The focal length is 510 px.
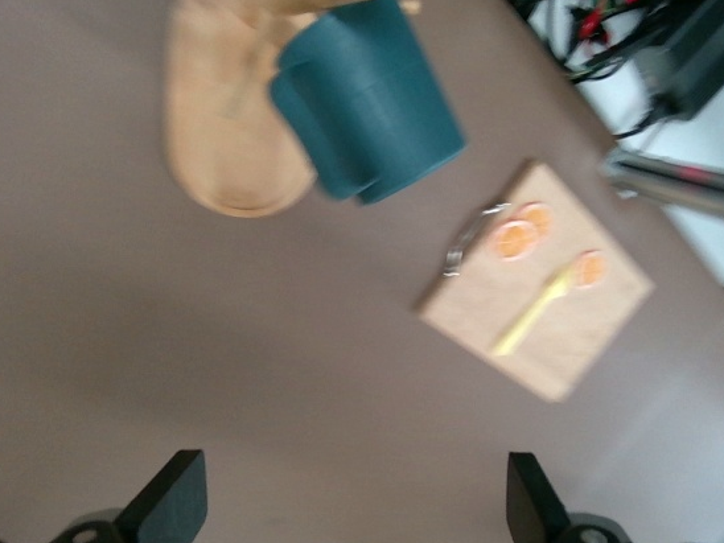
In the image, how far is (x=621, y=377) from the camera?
2.821ft

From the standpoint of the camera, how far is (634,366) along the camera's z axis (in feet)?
2.831

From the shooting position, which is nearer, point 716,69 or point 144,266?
point 144,266

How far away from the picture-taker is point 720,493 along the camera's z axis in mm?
1188

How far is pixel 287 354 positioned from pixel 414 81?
1.306 ft

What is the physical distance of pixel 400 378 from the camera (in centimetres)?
68.0

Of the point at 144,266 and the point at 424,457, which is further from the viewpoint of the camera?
the point at 424,457

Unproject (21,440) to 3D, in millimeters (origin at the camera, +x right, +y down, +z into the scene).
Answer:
(-343, 171, 525)

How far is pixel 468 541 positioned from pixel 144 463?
1.901 ft

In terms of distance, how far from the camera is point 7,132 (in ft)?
1.413

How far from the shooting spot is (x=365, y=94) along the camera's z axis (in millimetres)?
275

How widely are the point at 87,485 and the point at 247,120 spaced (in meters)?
0.434

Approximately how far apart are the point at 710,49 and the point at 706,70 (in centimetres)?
2.3

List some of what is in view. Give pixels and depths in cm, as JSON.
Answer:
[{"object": "cup", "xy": [365, 105], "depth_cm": 27.6}]

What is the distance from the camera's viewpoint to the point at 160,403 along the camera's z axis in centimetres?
56.6

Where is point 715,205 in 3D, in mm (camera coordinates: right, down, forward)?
(388, -73, 541)

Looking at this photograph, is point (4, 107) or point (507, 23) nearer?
point (4, 107)

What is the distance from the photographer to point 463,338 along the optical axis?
0.675 metres
